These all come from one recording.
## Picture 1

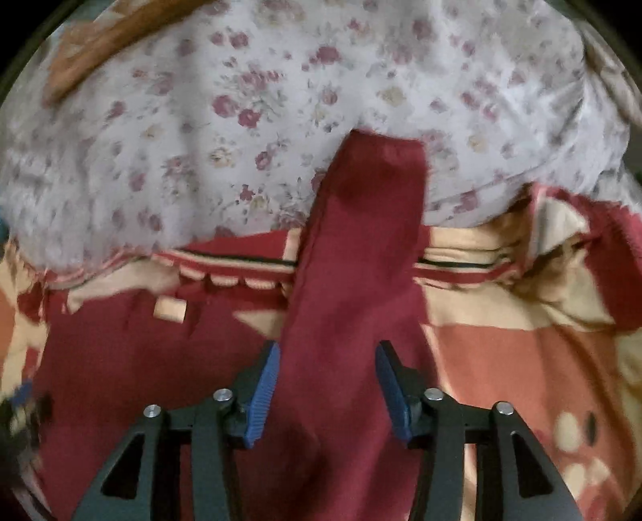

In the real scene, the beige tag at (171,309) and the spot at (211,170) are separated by 0.137 meters, point to point.
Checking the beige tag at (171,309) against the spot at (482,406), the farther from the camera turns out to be the beige tag at (171,309).
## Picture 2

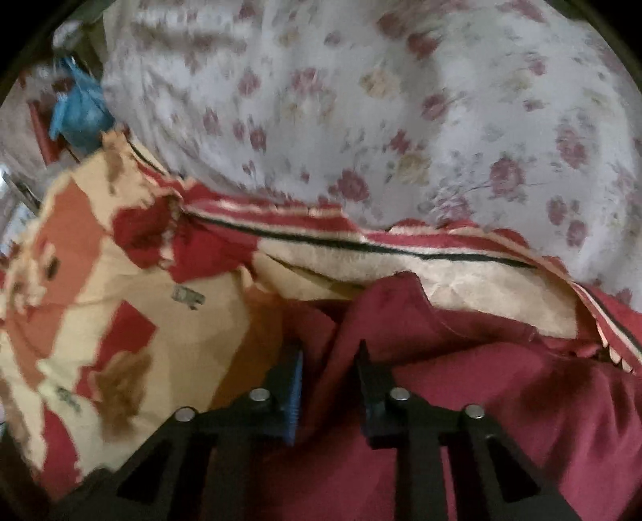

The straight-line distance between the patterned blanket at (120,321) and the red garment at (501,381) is 0.335 meters.
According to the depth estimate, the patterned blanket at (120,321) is 0.202 meters from the camera.
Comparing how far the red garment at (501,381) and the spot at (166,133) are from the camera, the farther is the spot at (166,133).
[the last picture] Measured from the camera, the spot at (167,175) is 0.244 meters away.
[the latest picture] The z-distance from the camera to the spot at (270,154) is 0.185 meters.
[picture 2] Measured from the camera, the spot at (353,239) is 0.165 meters away.
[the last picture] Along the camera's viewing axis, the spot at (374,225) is 0.175 meters out.
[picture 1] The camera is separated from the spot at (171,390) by 0.155 meters.
